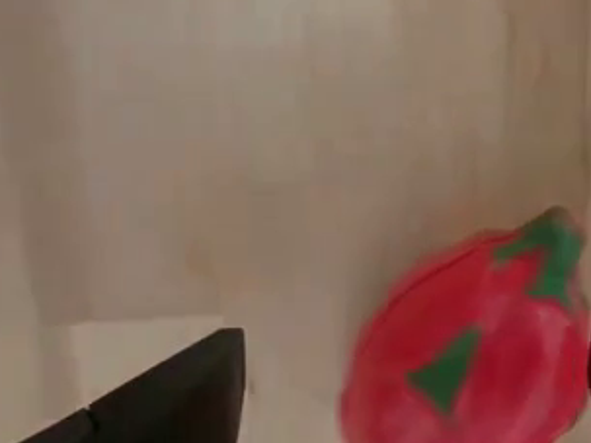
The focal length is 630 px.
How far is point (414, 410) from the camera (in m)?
0.128
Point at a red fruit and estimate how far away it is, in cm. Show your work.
Position in the image: (465, 393)
Edges: (343, 434), (587, 316)
Apparent span = sqrt((587 - 343)^2 + (434 - 316)^2) = 271 px
Physical span: about 5.9 cm
Distance from the camera = focal length * physical span / apparent span = 630 * 5.9 / 271 = 13.7 cm
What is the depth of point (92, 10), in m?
0.145
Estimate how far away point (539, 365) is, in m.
0.125
